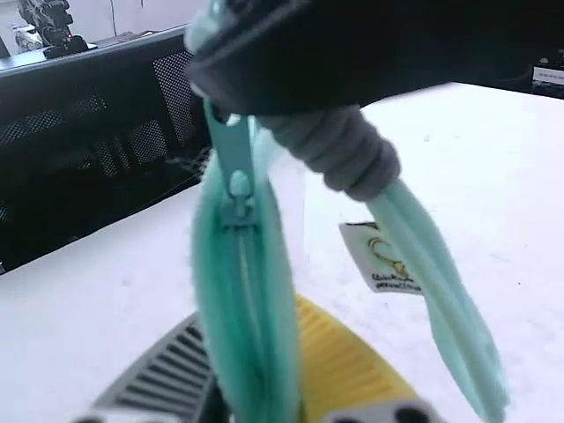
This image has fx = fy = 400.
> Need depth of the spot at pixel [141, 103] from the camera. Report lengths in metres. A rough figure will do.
0.56 metres
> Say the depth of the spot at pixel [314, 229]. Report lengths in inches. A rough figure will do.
16 inches
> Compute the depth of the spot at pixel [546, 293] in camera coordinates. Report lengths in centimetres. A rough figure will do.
30 centimetres
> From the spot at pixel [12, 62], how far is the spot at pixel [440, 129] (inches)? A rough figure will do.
47 inches
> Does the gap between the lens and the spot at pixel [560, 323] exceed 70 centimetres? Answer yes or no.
no
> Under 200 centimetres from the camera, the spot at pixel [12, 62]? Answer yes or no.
yes
